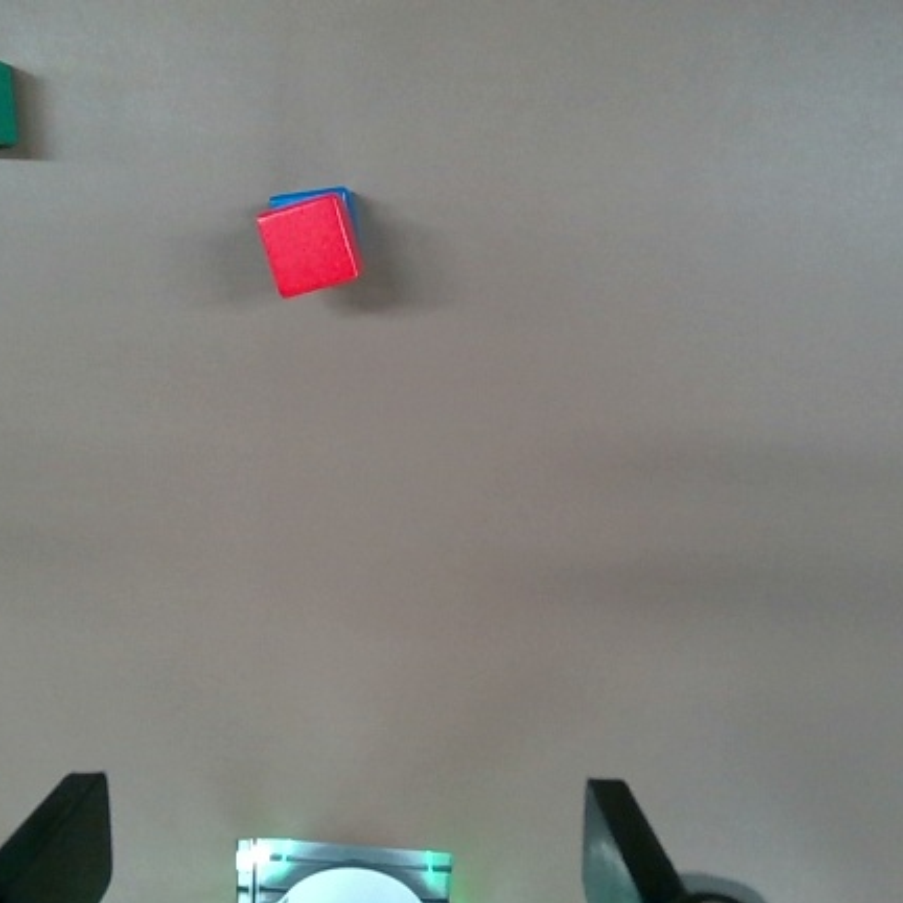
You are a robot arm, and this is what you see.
Ignore everything else; how wide is the red block at (x=308, y=239) (inches)?

2.0 inches.

Next, the distance between the blue block at (x=285, y=199) and the red block at (x=308, y=239). Report lengths in inches.

2.2 inches.

distance camera the red block at (x=308, y=239)
Report lengths in inches.

18.5 inches.

Checking: how far is the blue block at (x=285, y=199) from my camera right now (inches)?

19.9 inches.

